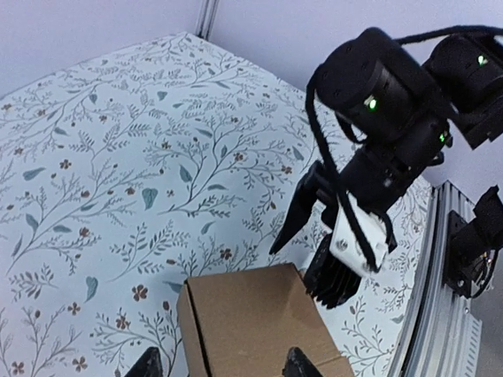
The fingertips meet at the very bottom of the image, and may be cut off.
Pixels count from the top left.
Aligning the TCP with the box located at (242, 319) requires a shift to the right.
Compared with the fingertips, the flowered table cover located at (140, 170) sits off to the side by 10.9 centimeters left.
In the gripper's forward direction, the gap from the tips to the flowered table cover measures 30.2 centimeters.
